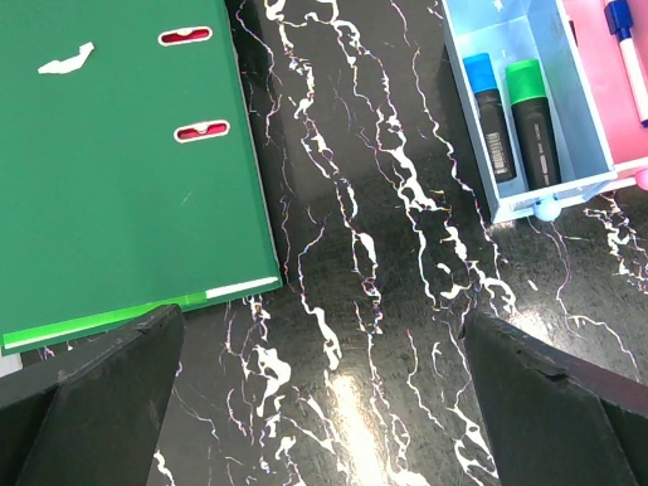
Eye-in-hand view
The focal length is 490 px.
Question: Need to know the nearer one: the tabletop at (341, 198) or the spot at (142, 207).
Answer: Looks like the spot at (142, 207).

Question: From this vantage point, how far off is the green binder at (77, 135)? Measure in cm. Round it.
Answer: 36 centimeters or so.

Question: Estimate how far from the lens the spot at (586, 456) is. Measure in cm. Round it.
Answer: Looks like 8 centimeters.

